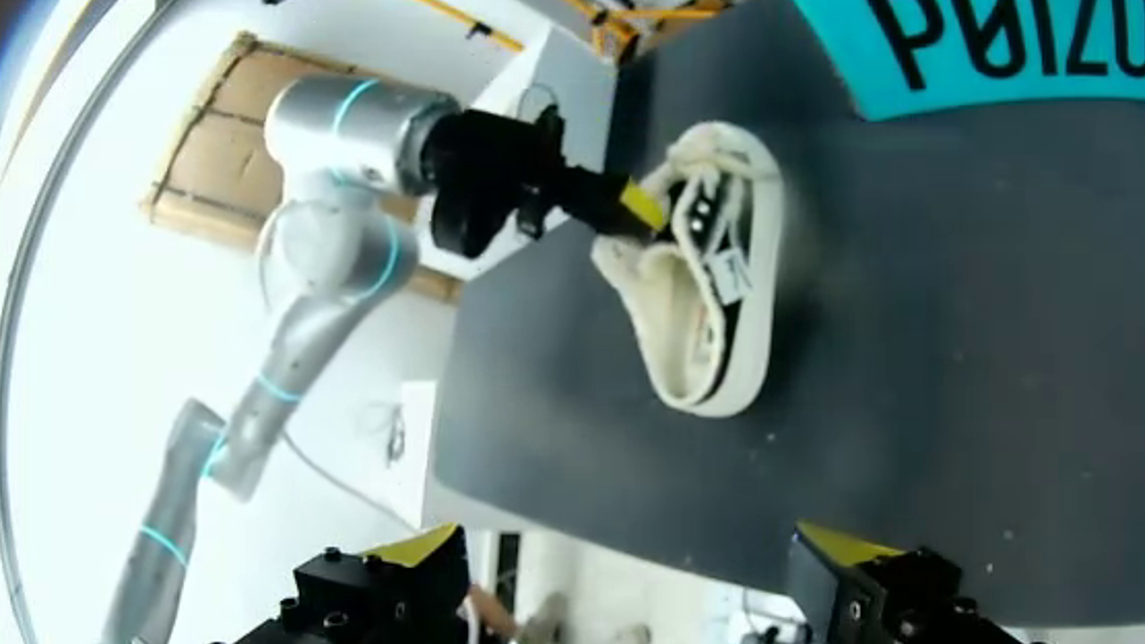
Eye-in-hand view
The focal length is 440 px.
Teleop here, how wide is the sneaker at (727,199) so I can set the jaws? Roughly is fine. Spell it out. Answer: Fourteen centimetres
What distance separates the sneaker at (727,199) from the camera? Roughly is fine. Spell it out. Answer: Thirty centimetres
